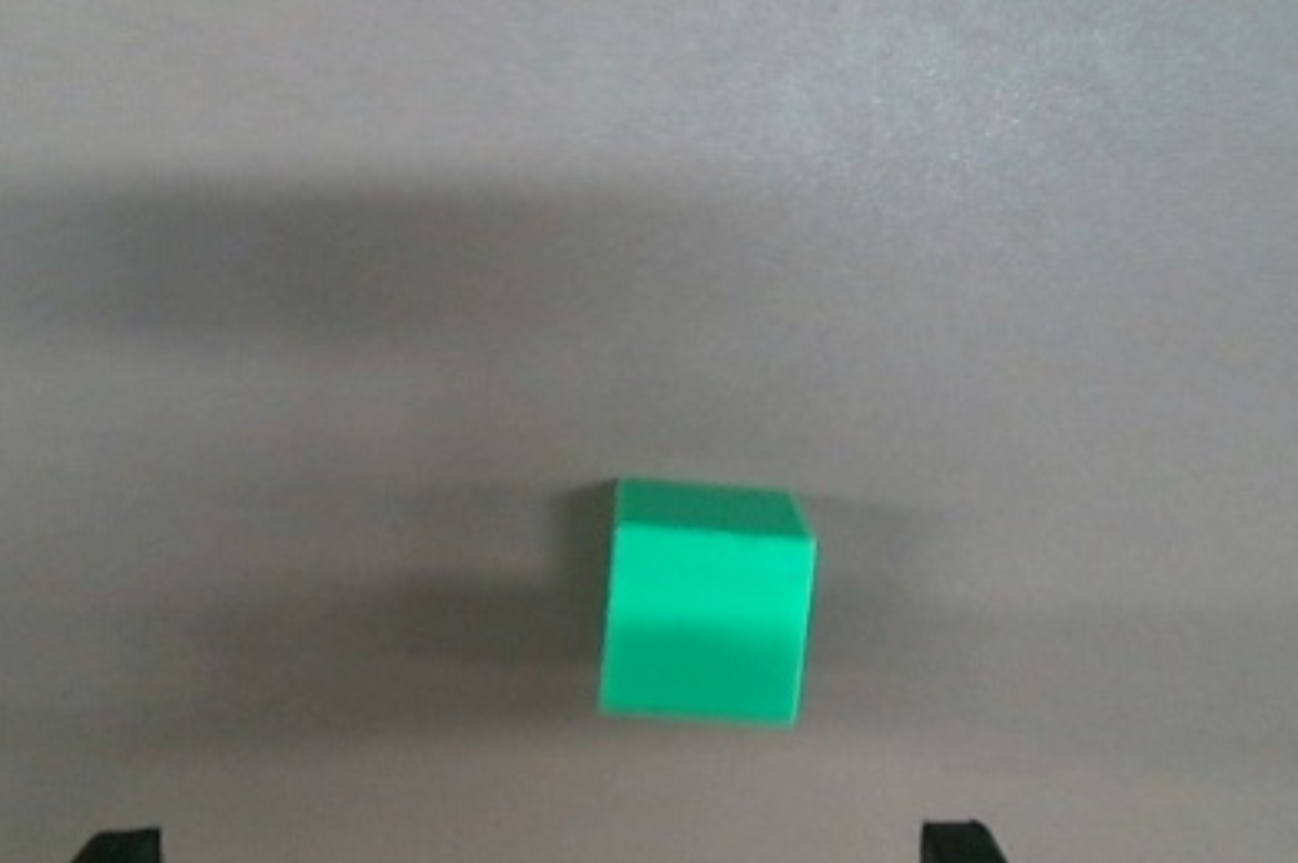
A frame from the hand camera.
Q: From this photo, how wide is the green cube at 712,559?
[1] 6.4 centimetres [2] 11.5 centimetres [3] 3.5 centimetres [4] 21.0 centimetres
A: 3
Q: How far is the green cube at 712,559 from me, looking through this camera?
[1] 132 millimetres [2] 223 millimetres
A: 2
